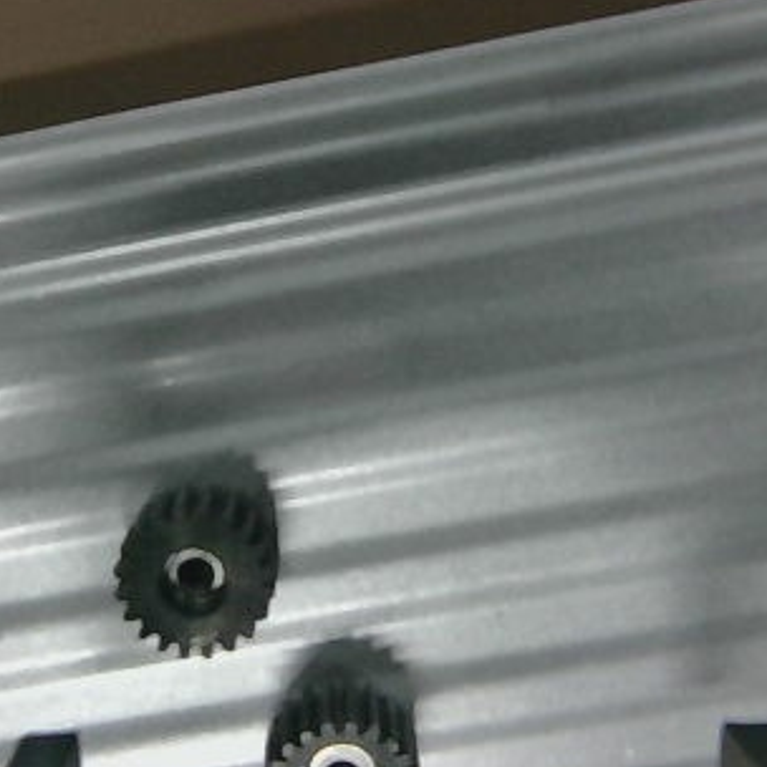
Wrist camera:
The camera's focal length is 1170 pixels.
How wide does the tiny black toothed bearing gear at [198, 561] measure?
0.021 m.

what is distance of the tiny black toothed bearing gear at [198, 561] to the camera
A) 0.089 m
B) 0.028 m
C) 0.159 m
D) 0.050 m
C)

